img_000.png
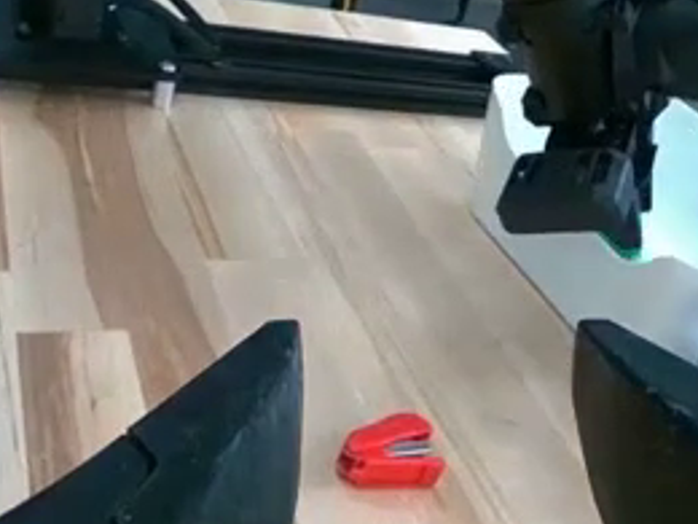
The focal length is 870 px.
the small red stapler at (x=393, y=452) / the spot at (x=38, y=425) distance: 5.1 inches
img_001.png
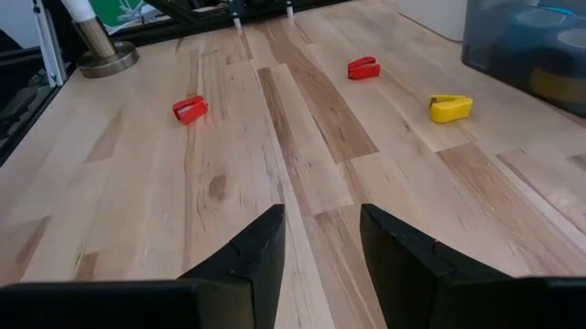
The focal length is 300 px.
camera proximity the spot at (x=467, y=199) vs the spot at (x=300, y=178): the spot at (x=467, y=199)
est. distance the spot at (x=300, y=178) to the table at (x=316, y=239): 2.6 inches
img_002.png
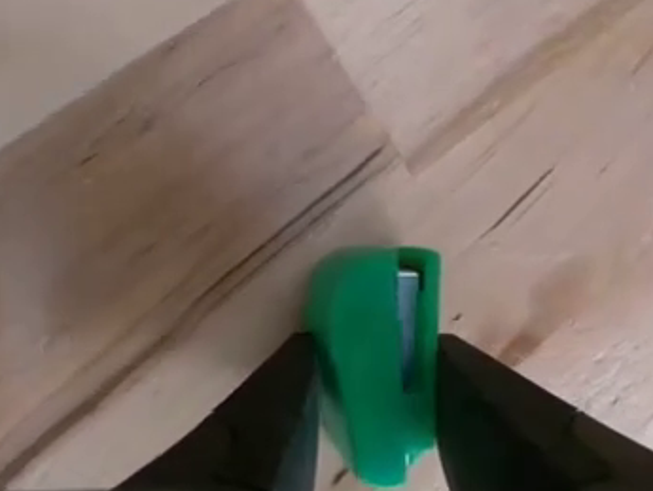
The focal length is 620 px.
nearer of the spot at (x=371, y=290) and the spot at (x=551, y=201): the spot at (x=371, y=290)
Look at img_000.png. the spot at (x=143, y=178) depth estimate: 18.5 inches
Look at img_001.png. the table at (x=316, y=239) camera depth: 8.6 inches
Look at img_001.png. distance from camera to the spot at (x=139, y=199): 10.8 inches
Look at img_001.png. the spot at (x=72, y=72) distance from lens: 20.8 inches
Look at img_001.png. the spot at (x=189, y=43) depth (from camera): 21.8 inches
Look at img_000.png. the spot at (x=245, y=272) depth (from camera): 16.8 inches
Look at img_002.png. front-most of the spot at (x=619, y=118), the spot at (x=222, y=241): the spot at (x=222, y=241)
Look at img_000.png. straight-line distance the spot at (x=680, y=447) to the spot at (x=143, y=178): 16.5 inches
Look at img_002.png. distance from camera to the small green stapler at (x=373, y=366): 3.9 inches
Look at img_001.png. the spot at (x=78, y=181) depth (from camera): 12.0 inches
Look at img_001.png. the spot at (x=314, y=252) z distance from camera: 8.4 inches
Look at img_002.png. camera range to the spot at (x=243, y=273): 4.2 inches
